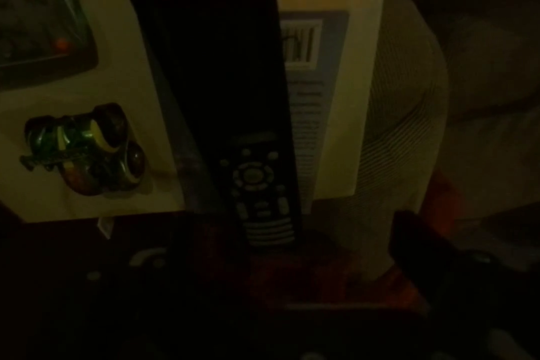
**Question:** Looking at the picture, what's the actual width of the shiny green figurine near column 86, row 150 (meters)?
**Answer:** Approx. 0.079 m

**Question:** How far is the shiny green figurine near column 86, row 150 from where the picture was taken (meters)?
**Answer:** Approx. 0.237 m

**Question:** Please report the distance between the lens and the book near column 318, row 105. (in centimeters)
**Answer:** Approx. 22.0 cm

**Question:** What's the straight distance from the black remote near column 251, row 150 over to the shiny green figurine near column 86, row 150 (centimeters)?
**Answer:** Approx. 10.8 cm

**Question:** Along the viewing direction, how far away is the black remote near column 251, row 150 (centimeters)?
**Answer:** Approx. 21.3 cm

